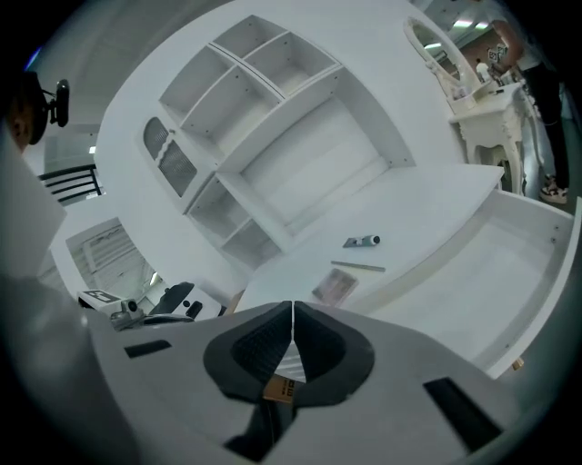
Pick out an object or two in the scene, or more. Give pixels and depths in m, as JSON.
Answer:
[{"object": "palette", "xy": [335, 287], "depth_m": 0.285}, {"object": "stick", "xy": [356, 265], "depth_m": 0.292}, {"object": "tube", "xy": [362, 242], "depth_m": 0.321}]

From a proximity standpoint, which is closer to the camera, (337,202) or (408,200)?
(408,200)

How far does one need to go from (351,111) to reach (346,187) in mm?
417

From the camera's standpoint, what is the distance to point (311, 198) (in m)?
0.765

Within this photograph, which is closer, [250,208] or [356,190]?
[250,208]

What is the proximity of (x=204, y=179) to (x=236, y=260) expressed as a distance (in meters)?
0.438

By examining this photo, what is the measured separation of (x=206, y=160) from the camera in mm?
506

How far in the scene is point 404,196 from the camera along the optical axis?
0.354 metres

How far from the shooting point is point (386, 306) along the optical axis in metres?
0.279

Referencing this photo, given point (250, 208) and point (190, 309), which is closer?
point (250, 208)

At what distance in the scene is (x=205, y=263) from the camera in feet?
3.409

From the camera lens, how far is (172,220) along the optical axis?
3.034 feet

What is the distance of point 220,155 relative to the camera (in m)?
0.651

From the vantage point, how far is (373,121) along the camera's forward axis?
473 mm

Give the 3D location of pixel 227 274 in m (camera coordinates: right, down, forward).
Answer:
(-0.527, 0.345, 1.043)

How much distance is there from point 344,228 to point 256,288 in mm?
449

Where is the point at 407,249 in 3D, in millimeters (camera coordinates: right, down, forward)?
(226, 32, 221)

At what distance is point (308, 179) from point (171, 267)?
5.104 feet
